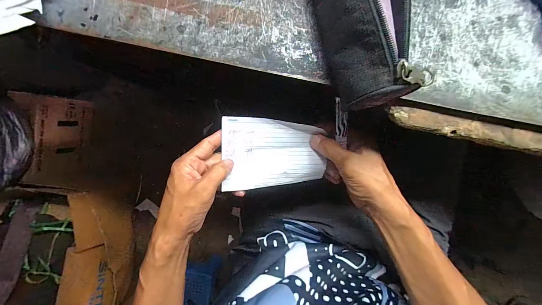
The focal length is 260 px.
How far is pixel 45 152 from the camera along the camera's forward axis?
105.1cm

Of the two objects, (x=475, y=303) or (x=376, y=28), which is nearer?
(x=376, y=28)

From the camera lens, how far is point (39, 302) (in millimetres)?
1092

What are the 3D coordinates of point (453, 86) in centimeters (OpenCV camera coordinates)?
(17.7, -6.4, 25.2)

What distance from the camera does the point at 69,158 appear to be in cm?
116.3

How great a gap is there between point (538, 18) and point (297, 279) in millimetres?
347

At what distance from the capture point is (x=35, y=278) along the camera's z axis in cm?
106.6

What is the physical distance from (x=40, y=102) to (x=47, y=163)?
0.813 feet

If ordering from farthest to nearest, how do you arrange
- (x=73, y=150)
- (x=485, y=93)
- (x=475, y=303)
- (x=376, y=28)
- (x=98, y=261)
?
(x=73, y=150) > (x=98, y=261) > (x=475, y=303) > (x=485, y=93) > (x=376, y=28)

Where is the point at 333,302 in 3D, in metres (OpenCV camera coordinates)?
(0.074, 0.177, 0.307)

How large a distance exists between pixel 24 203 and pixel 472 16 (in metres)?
1.52

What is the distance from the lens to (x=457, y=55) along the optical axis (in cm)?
25.3

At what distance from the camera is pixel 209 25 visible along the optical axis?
0.28m

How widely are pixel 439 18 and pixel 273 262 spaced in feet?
1.13

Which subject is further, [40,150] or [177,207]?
[40,150]

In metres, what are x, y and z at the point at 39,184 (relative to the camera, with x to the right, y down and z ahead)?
(-0.922, 0.129, 1.030)

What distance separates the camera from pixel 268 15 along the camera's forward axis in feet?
0.90

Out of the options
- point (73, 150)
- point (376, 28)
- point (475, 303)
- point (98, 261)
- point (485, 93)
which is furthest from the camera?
point (73, 150)

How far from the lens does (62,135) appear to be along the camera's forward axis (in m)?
1.12

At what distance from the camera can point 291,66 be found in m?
0.27

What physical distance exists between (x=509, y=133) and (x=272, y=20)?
259mm

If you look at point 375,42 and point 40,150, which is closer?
point 375,42

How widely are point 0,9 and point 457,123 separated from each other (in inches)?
19.70
